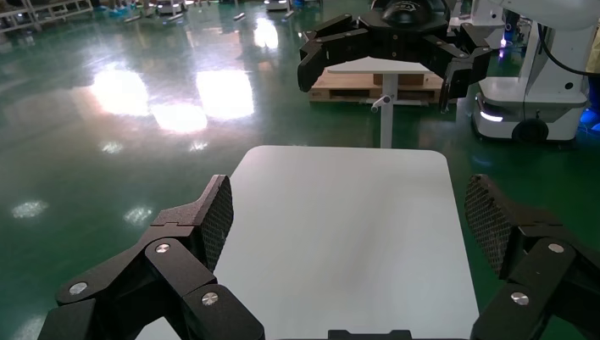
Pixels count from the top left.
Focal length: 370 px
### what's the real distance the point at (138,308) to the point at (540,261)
Straight line: 10.9 cm.

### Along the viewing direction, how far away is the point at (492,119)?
That's 217.1 cm.

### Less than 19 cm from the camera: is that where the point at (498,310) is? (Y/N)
Y

